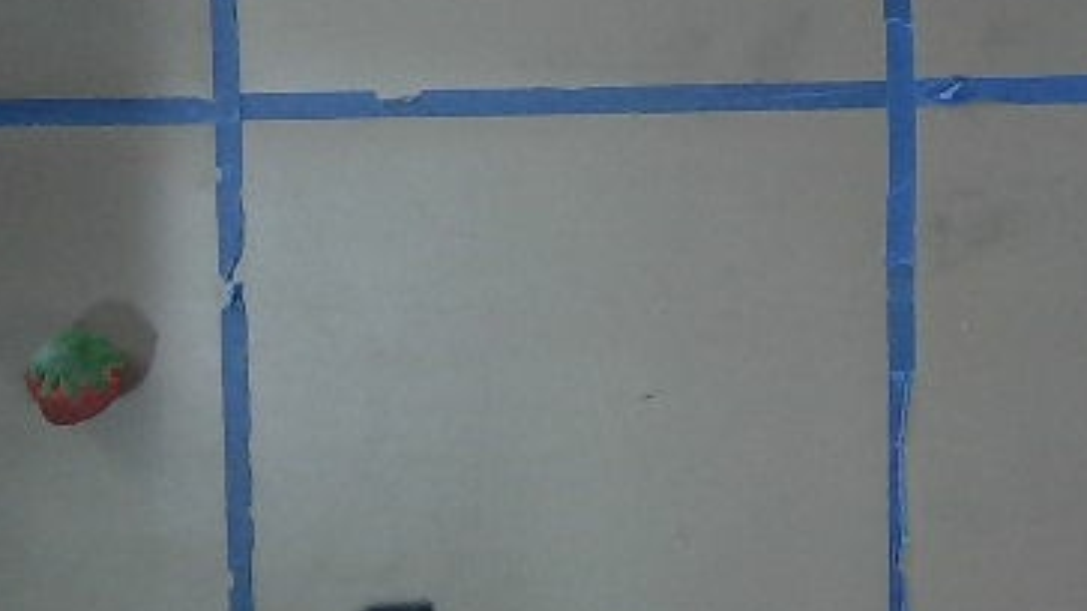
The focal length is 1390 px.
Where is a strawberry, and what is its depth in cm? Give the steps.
Position in the image: (79, 369)
Endpoints: (53, 343), (103, 407)
Size in pixels = √((103 − 53)² + (407 − 343)²) = 81 px
True size ≈ 2.8 cm
Distance = focal length × true size / size in pixels = 1390 × 2.8 / 81 = 48.0 cm
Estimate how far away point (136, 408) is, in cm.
51.1
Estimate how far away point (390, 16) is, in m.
0.503
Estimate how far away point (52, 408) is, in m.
0.486
